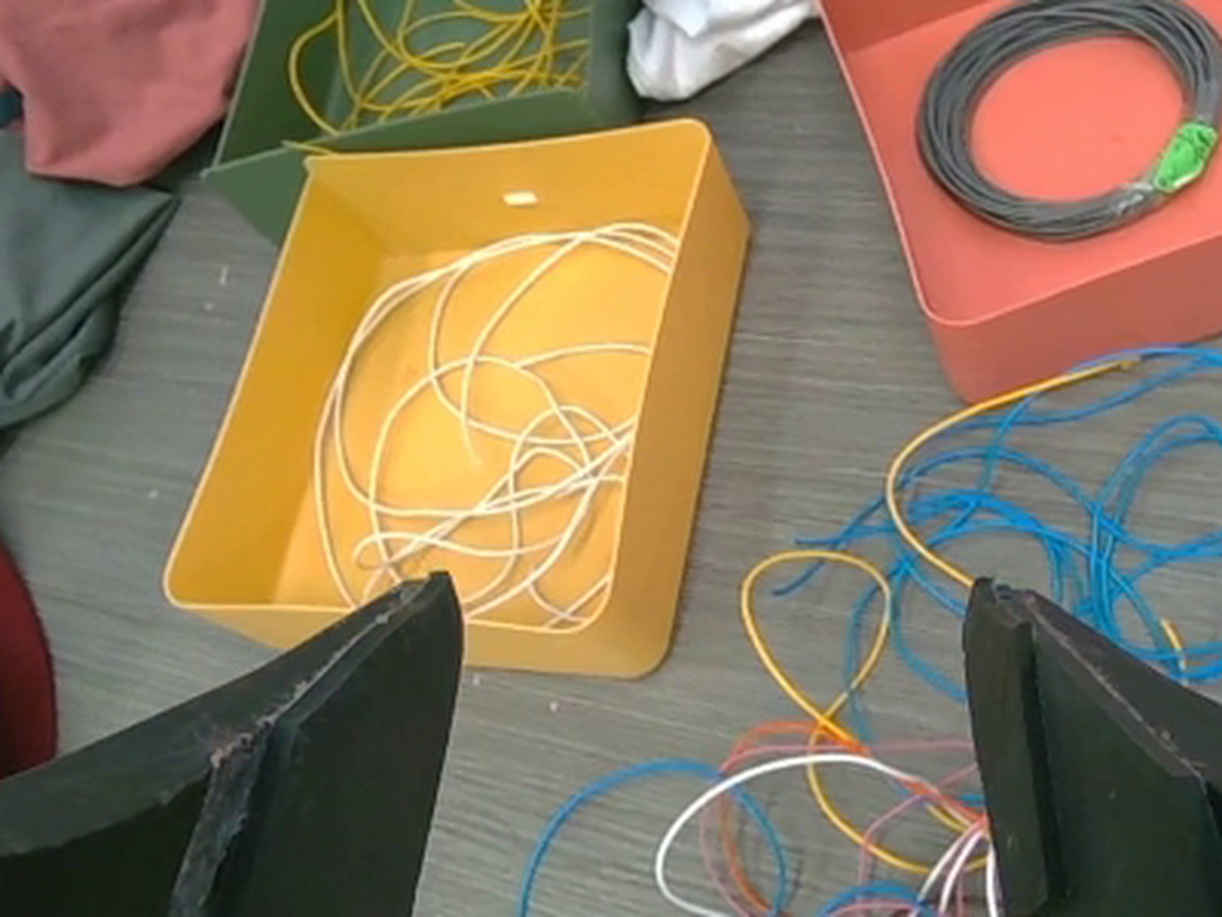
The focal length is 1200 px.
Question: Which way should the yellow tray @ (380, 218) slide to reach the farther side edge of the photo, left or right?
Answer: right

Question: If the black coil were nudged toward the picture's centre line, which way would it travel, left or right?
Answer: left

